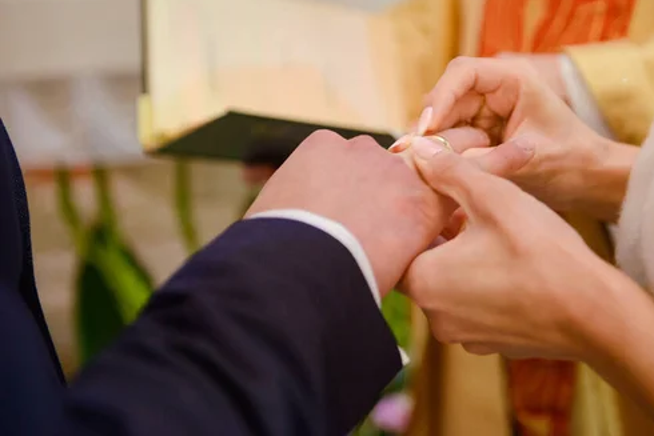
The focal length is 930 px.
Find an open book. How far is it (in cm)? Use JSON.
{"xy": [259, 70], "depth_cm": 80.5}
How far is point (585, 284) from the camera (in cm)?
48.0
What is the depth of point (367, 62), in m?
0.842
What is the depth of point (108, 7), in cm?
100.2
